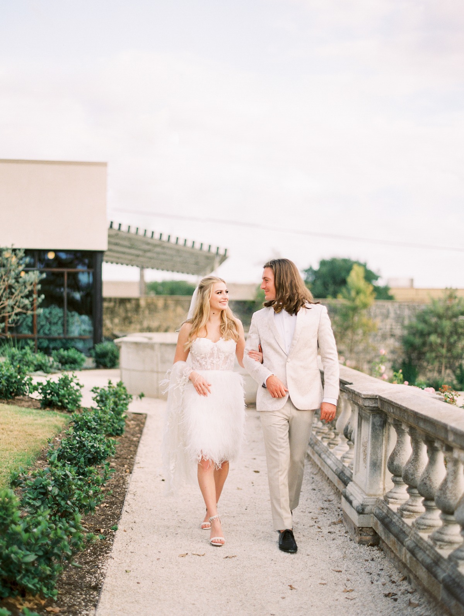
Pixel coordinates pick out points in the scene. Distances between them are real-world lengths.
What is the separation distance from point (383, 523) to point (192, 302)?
1.99 meters

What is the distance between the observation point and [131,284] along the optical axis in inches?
1980

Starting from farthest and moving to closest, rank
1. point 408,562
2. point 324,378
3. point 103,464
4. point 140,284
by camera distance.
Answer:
point 140,284
point 103,464
point 324,378
point 408,562

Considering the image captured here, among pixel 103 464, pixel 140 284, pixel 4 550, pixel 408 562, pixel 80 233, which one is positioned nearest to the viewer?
pixel 4 550

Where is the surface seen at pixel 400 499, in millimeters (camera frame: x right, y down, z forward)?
(1045, 1195, 3451)

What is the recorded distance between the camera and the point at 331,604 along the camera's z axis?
2982 mm

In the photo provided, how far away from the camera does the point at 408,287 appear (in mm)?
50969

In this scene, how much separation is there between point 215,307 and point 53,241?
12.7 metres

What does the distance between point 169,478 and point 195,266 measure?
58.2 feet

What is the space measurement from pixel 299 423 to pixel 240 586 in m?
1.08

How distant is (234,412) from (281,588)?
124cm

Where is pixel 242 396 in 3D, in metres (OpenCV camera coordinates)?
(0.08, 0.66, 4.12)

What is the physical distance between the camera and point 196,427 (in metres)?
3.92

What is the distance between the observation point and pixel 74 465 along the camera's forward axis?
14.9ft

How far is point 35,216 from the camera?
15461 mm

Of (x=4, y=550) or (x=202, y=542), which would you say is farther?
(x=202, y=542)

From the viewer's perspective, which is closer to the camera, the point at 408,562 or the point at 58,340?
the point at 408,562

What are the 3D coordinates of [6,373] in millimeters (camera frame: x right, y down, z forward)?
(-3167, 915, 7785)

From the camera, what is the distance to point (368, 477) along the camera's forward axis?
3.71 m

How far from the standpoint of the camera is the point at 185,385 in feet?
13.3

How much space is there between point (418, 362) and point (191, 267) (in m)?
10.9

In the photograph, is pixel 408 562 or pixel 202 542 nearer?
pixel 408 562

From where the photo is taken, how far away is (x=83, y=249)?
15820 mm
